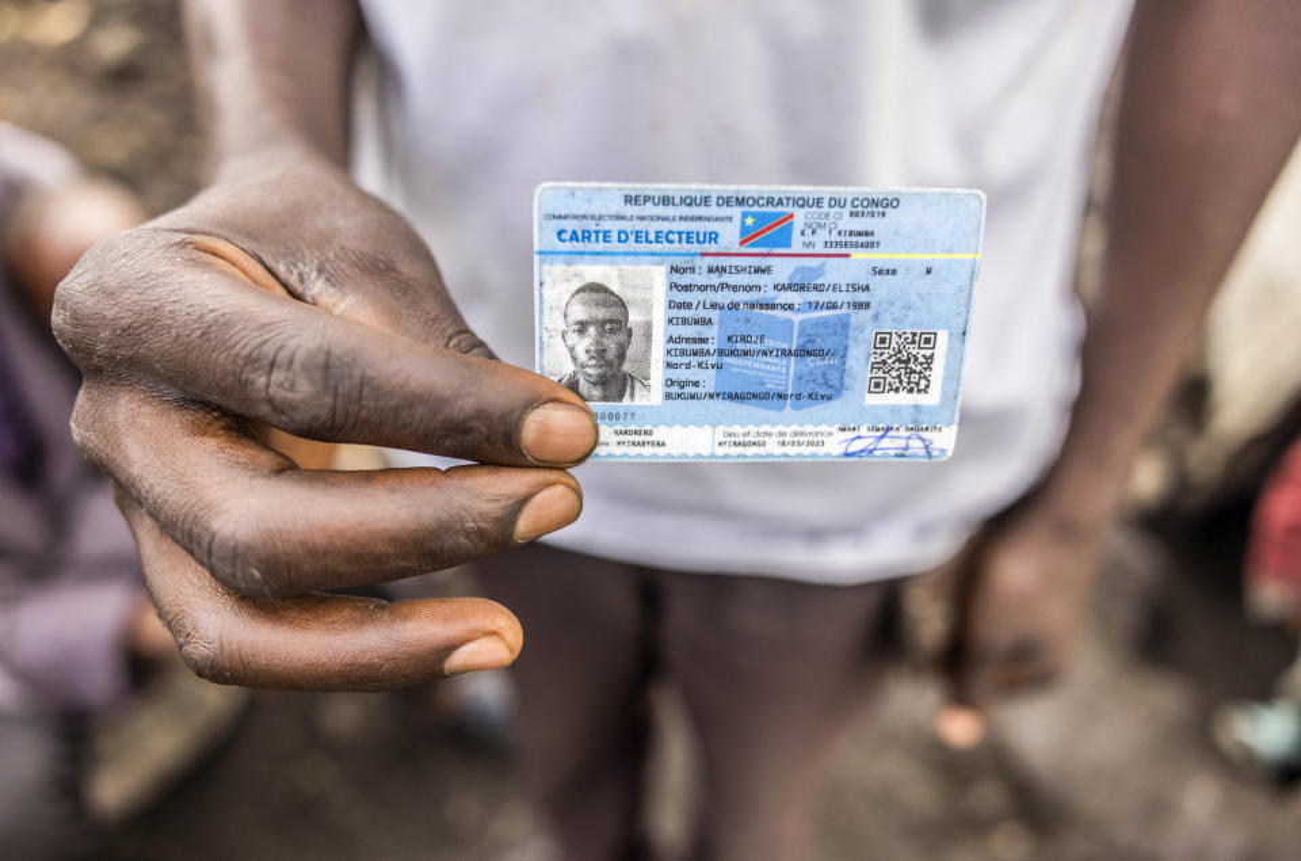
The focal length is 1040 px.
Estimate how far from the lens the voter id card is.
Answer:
around 20.5 cm
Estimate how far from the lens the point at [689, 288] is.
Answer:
around 20.4 cm
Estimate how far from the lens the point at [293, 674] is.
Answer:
around 18.8 cm
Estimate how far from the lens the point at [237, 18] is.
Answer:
around 26.3 cm
